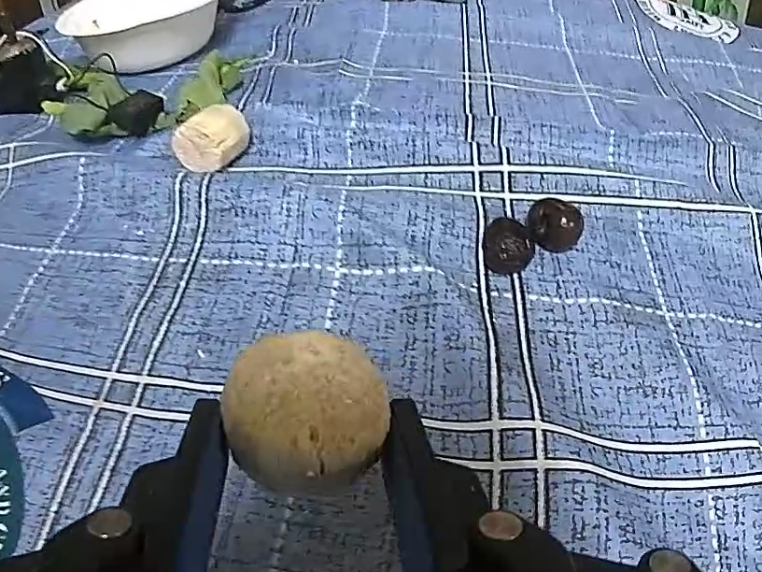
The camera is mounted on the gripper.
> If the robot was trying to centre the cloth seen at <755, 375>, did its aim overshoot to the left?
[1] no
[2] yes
2
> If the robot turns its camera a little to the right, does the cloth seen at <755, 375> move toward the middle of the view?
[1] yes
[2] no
1
